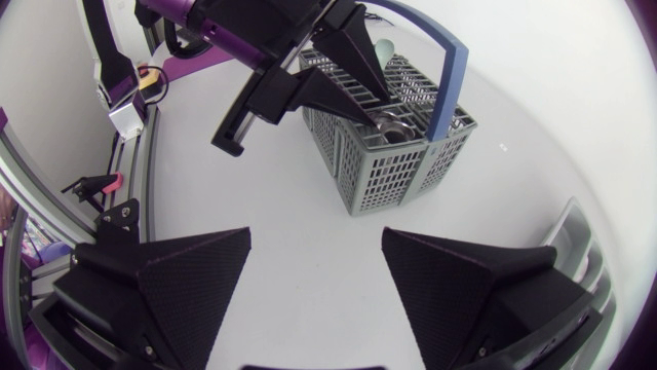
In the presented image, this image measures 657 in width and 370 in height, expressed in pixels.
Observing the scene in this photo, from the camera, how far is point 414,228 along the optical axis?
266 millimetres

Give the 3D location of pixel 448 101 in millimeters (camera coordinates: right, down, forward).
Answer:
(103, -57, 160)

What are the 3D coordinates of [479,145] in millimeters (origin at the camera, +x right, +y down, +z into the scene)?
(302, -52, 361)

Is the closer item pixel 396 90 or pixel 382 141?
pixel 382 141

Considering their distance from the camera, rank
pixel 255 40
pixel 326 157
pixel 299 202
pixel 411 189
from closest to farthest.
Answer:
1. pixel 255 40
2. pixel 411 189
3. pixel 299 202
4. pixel 326 157

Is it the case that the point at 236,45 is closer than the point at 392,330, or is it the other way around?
the point at 236,45

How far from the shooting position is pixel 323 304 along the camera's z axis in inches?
8.44

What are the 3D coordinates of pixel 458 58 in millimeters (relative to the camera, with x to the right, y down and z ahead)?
(101, -84, 133)

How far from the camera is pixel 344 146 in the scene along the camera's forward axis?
23.4cm

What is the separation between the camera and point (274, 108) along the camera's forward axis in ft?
0.43

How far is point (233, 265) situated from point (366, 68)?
5.97 inches

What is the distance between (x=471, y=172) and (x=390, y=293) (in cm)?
23.9

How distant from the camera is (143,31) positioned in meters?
1.63

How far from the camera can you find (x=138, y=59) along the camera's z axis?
1813mm

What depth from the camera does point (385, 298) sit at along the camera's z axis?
21.6cm

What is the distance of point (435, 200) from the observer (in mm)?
291

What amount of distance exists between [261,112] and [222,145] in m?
0.03

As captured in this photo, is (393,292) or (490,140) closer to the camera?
(393,292)

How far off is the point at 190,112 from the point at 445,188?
19.19 inches

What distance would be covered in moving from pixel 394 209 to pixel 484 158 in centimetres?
21.7

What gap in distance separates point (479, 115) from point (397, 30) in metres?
0.57

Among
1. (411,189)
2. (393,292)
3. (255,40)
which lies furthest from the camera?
(411,189)

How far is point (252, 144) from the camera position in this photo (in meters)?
0.36
